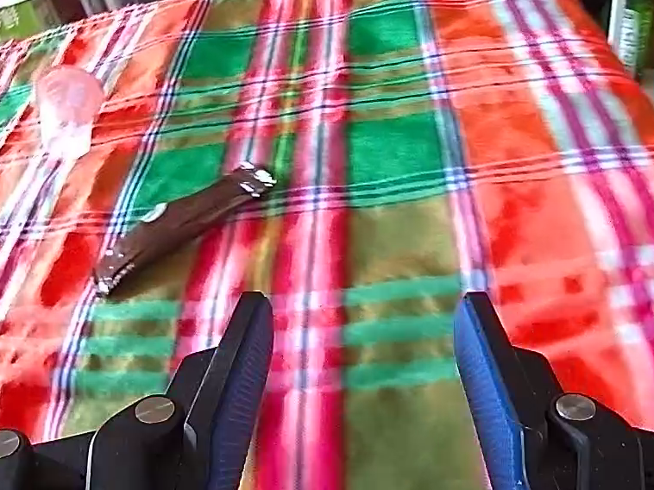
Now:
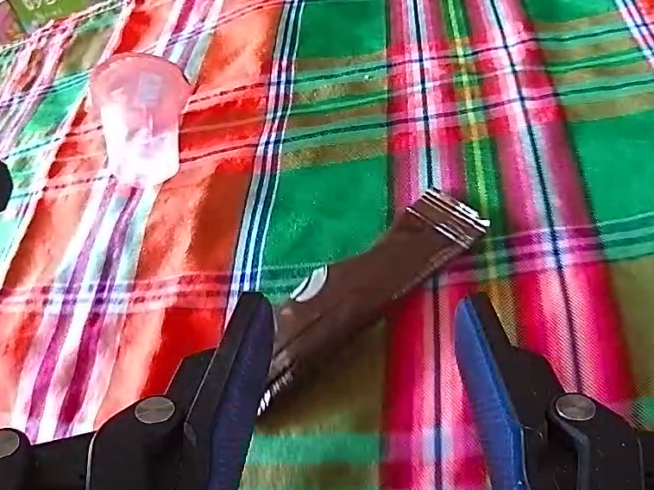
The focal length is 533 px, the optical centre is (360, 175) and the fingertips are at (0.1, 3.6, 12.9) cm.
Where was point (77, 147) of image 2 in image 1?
[21, 135]
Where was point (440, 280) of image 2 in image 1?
[238, 216]
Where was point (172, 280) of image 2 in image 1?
[74, 217]
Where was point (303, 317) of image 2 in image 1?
[146, 231]
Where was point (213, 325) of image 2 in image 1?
[96, 244]
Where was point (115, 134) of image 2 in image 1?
[49, 126]
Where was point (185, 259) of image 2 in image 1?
[85, 204]
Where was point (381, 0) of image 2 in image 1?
[251, 38]
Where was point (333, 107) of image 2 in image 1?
[198, 112]
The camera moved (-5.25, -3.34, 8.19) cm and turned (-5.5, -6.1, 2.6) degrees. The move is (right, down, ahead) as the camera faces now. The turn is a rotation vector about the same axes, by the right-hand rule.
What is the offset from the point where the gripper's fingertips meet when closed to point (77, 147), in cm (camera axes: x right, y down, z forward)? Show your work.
In image 1: (21, 135)
Lens distortion: large, but it mostly cancels out here
With the camera's turn undone = (21, 135) rotated by (5.5, 6.1, -2.6) degrees = (91, 100)
Shift in y = 100 - 147 = -47 px
Pixels from centre = 100 - 175 = -75 px
Depth = (focal length * move down - pixels from centre * move ahead) / shift = (533 * (-3.34) - (-75) * 8.19) / (-47) = (-1780.22 - (-614.25)) / (-47) = -1165.97 / (-47) = 24.8 cm
Right of the camera ~ -14.7 cm
Down from the camera ~ -1.5 cm
Offset = (right, down, depth) - fingertips = (-14.7, -1.5, 24.8) - (0.1, 3.6, 12.9) = (-14.8, -5.1, 11.9) cm
Would the fingertips close on that exact spot? no
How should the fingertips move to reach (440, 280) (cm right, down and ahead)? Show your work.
In image 1: (238, 216)
Lens distortion: small
With the camera's turn undone = (238, 216) rotated by (5.5, 6.1, -2.6) degrees = (298, 169)
Shift in x = 298 - 440 = -142 px
Pixels from centre = 298 - 360 = -62 px
Depth = (focal length * move right - pixels from centre * move ahead) / shift = (533 * (-5.25) - (-62) * 8.19) / (-142) = (-2798.25 - (-507.78)) / (-142) = -2290.47 / (-142) = 16.1 cm
Right of the camera = (x - centre x) * depth / focal length = (440 - 360) * 16.1 / 533 = 2.4 cm
Down from the camera = (y - centre y) * depth / focal length = (280 - 175) * 16.1 / 533 = 3.2 cm
Offset = (right, down, depth) - fingertips = (2.4, 3.2, 16.1) - (0.1, 3.6, 12.9) = (2.3, -0.4, 3.2) cm
Would the fingertips close on that exact spot? no
